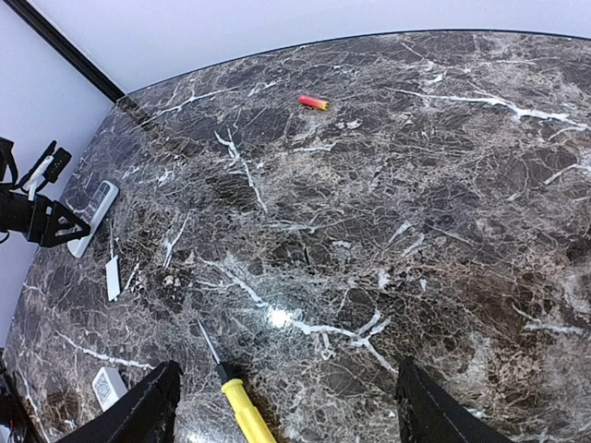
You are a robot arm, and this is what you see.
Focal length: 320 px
Q: How much more remote from the camera is the point at x=420, y=68 than the point at x=476, y=187 (cm)? Format: JSON
A: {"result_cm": 8.1}
Q: How much more remote from the camera is the point at x=242, y=31 than the point at x=282, y=104 (cm)? Format: JSON
A: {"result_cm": 8.9}
Q: How much more remote from the camera is the point at x=75, y=77 than the point at x=175, y=191 (cm)? Format: JSON
A: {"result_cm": 23.7}
